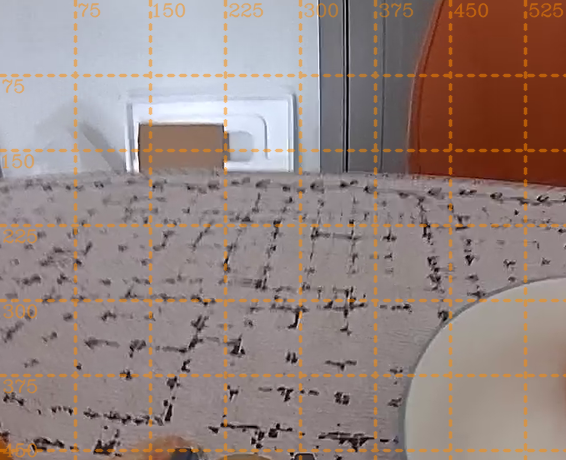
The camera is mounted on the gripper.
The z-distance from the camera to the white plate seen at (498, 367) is 0.211 meters.
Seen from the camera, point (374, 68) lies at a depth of 1.588 meters.
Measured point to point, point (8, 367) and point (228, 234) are 0.157 meters apart.
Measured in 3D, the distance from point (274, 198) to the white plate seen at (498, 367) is 0.240 meters.
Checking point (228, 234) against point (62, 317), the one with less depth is point (62, 317).
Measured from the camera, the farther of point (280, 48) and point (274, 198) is point (280, 48).
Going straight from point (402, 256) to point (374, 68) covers 1.336 meters.
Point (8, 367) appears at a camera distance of 0.246 meters.
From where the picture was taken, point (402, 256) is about 0.338 meters away.
